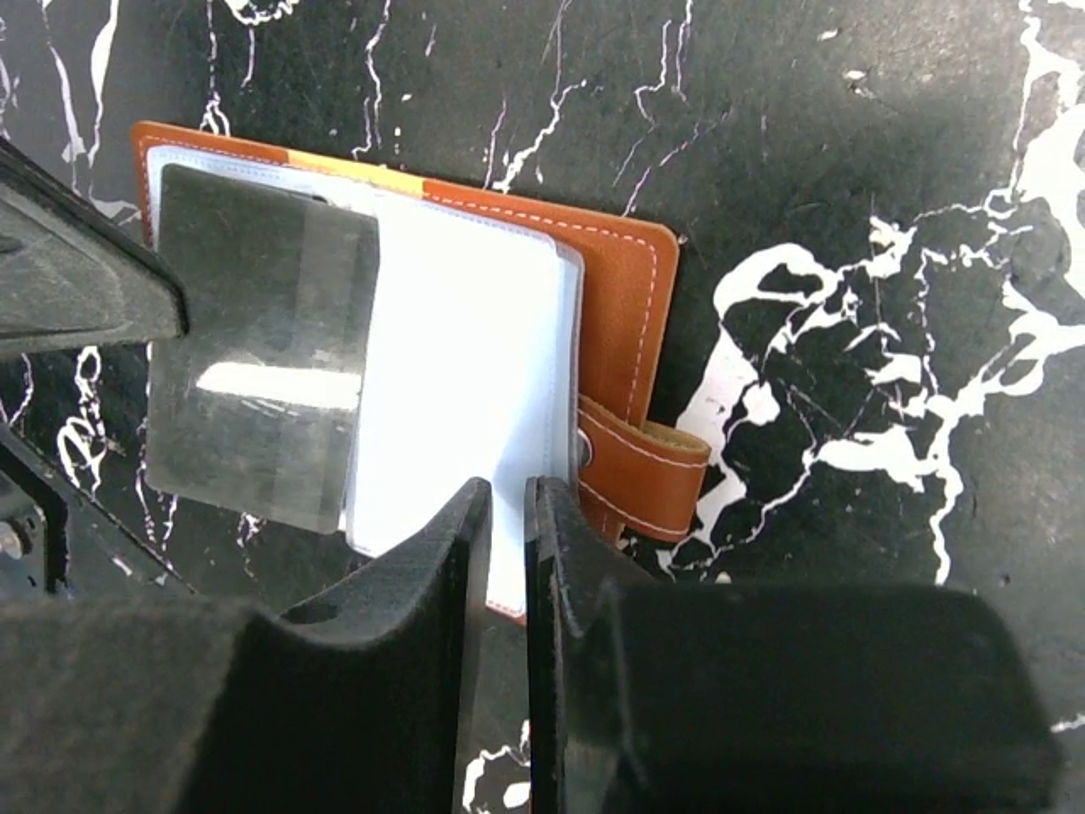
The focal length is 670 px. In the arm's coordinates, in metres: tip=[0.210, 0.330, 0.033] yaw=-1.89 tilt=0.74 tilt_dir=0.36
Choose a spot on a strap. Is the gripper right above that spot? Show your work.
Strap: pixel (641, 473)
Going straight down, the gripper lands at: (520, 478)
Offset right in the picture ≈ 0.029 m
Offset up in the picture ≈ 0.008 m
Picture right, in the arm's axes = (cos(yaw), sin(yaw)) = (cos(-1.89), sin(-1.89)) = (-0.314, -0.949)
Picture up, in the arm's axes = (-sin(yaw), cos(yaw)) = (0.949, -0.314)
Move = offset right · picture right + offset up · picture up = 0.029 · (-0.314, -0.949) + 0.008 · (0.949, -0.314) = (-0.002, -0.030) m
New position = tip + move = (0.210, 0.330) + (-0.002, -0.030) = (0.208, 0.300) m
Distance to move = √((-0.002)² + (-0.030)²) = 0.030 m
Lined up (within 0.02 m)? 0.030 ≥ 0.02, so no
